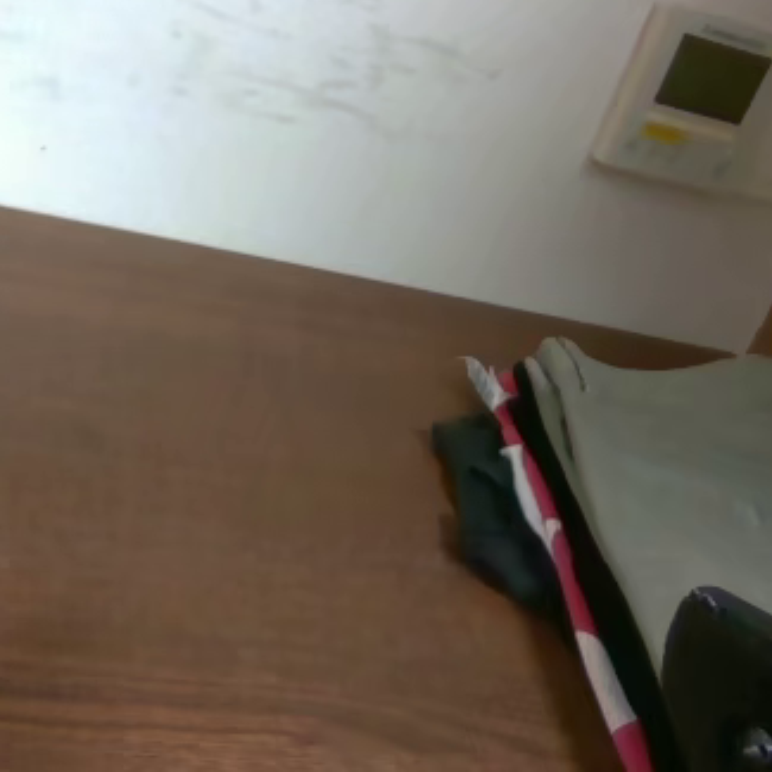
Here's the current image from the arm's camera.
Aligning the TCP with the cloth at (754, 490) requires a shift to the right.
With respect to the gripper tips, the lateral displacement of the black garment at (507, 557) is 3.7 inches right.
The cloth at (754, 490) is at a depth of 16.3 inches.
The camera sees the black garment at (507, 557) at a depth of 14.4 inches.
